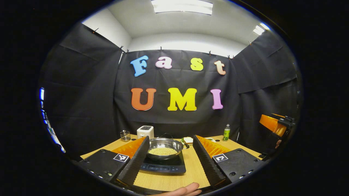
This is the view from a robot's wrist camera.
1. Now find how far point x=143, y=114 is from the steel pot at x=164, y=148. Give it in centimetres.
54 centimetres
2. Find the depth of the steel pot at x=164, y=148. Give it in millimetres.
504 millimetres
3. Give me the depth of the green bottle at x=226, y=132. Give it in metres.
0.64 metres
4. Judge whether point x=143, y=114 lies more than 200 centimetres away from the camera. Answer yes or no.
no
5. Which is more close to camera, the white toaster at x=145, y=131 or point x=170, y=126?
the white toaster at x=145, y=131
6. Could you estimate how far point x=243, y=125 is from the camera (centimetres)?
83 centimetres
